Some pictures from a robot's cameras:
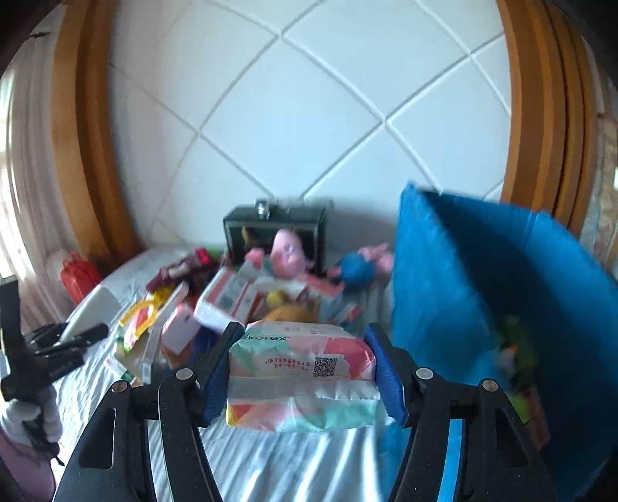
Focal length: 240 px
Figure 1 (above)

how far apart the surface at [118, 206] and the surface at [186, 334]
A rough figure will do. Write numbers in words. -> Seventy-four centimetres
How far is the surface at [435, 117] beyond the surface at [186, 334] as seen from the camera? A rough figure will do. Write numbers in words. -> Fifteen centimetres
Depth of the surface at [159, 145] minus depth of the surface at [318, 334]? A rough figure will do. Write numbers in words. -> Fifty-eight centimetres
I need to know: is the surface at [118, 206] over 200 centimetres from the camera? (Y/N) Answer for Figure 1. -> N
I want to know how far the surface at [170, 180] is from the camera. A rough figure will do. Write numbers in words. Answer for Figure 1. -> Seventy-five centimetres
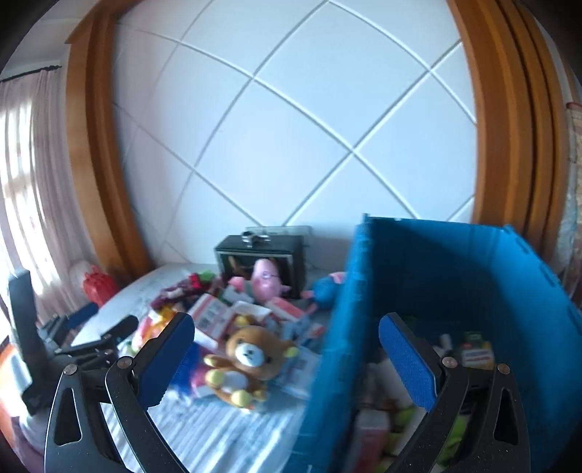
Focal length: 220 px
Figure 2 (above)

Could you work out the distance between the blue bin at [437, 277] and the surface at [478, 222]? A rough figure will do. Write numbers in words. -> Twenty-eight centimetres
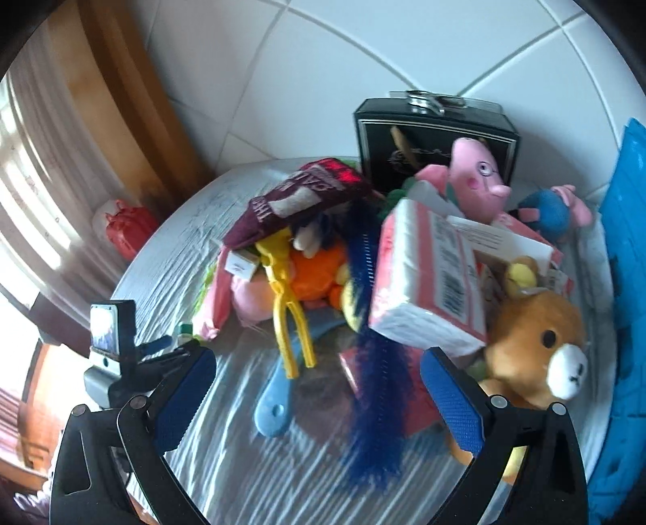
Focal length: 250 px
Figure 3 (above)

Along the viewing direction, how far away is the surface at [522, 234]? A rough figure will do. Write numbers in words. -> Twenty-four centimetres
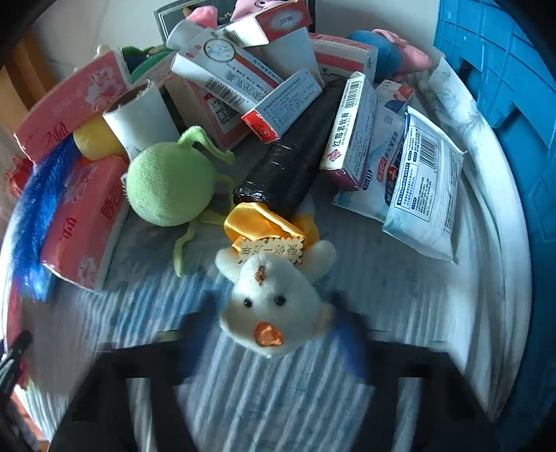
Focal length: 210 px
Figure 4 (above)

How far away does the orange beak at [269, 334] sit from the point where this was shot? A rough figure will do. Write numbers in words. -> Nine centimetres
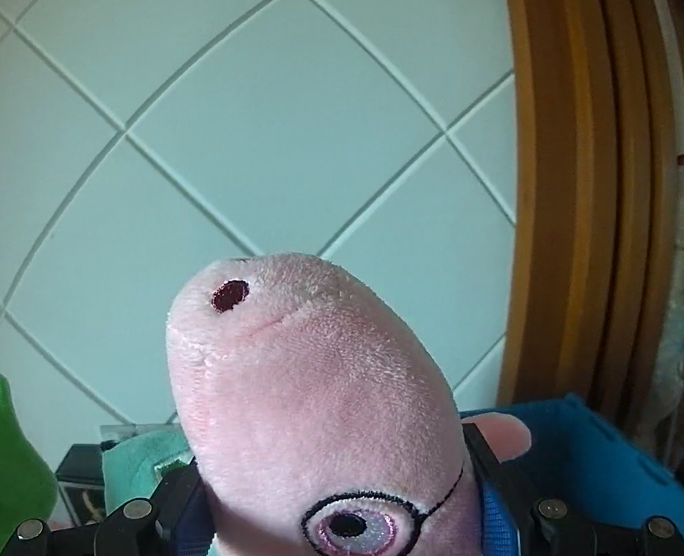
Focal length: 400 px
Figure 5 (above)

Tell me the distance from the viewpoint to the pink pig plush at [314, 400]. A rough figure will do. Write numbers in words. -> Eight centimetres
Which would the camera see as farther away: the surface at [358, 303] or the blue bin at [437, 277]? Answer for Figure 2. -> The blue bin at [437, 277]
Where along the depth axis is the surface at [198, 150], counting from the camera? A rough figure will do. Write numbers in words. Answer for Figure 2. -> Seventy-four centimetres
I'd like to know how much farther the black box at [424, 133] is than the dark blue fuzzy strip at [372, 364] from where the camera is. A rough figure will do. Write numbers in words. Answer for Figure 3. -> Twelve centimetres
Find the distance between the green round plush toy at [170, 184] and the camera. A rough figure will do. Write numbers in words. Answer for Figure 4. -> Thirteen centimetres
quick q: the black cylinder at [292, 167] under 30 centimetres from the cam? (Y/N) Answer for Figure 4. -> Y
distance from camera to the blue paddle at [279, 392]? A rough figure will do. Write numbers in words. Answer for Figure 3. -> Twenty-seven centimetres
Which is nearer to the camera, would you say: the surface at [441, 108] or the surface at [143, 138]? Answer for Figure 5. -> The surface at [143, 138]
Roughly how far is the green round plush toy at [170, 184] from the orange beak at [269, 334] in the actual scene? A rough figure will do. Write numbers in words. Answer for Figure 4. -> Eleven centimetres
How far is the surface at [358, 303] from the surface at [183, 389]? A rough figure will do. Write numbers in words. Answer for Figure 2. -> Forty-two centimetres
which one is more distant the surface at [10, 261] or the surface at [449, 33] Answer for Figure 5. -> The surface at [449, 33]
